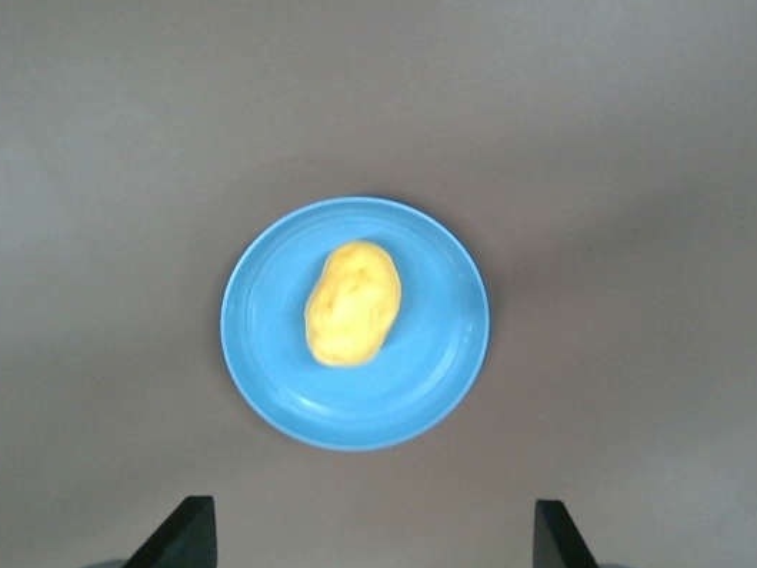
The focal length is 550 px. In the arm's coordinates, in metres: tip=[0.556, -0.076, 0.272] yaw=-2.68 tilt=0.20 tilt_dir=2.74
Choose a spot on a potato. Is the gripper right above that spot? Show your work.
Potato: at (352, 303)
Going straight down, the gripper lands at: (352, 309)
Offset right in the picture ≈ 0.000 m
Offset up in the picture ≈ 0.004 m
Picture right, in the arm's axes = (cos(yaw), sin(yaw)) = (cos(-2.68), sin(-2.68)) = (-0.895, -0.445)
Picture up, in the arm's axes = (-sin(yaw), cos(yaw)) = (0.445, -0.895)
Move = offset right · picture right + offset up · picture up = 0.000 · (-0.895, -0.445) + 0.004 · (0.445, -0.895) = (0.002, -0.004) m
Goal = tip + move = (0.556, -0.076) + (0.002, -0.004) = (0.558, -0.080) m
Distance to move = √(0.002² + (-0.004)²) = 0.004 m
Lined up (within 0.02 m)? 0.004 < 0.02, so yes
